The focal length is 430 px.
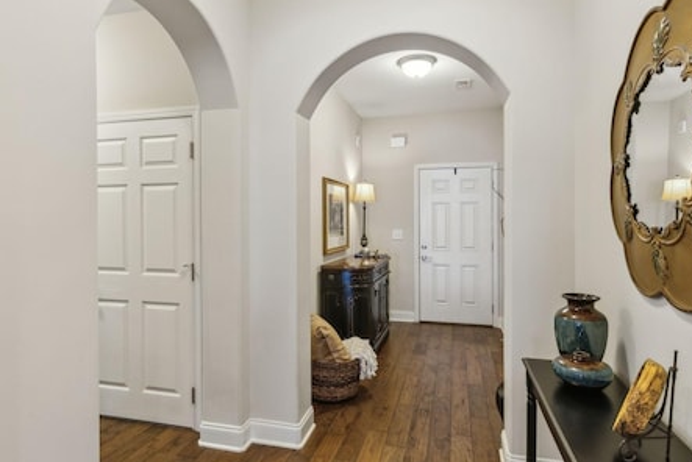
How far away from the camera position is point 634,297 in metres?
1.49

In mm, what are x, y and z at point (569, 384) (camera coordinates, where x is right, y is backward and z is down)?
(782, -1529, 538)

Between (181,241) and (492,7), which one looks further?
(181,241)

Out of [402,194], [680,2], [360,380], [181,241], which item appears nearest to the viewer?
[680,2]

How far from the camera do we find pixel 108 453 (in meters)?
2.53

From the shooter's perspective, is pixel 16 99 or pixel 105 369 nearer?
pixel 16 99

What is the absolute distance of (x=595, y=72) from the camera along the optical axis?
1865 mm

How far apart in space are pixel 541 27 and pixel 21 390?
266 cm

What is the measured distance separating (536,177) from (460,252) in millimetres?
3447

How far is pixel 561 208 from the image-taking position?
86.6 inches

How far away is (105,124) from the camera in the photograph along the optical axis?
286 cm

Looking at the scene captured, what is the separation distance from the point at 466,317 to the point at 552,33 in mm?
4047

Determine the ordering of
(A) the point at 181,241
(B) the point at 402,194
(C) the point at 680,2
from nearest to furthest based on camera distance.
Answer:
(C) the point at 680,2 → (A) the point at 181,241 → (B) the point at 402,194

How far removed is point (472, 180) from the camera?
5.52 m

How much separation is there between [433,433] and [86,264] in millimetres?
2290

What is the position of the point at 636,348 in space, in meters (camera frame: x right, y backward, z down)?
(0.99, -1.48, 0.40)

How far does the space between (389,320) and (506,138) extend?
3.62 meters

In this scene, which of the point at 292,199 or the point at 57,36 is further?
the point at 292,199

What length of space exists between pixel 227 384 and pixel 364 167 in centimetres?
395

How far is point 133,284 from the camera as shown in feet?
9.36

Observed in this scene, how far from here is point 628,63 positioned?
146cm

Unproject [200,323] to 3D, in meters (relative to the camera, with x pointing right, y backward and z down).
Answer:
(-0.92, -2.71, 0.59)

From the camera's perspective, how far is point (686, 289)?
43.5 inches
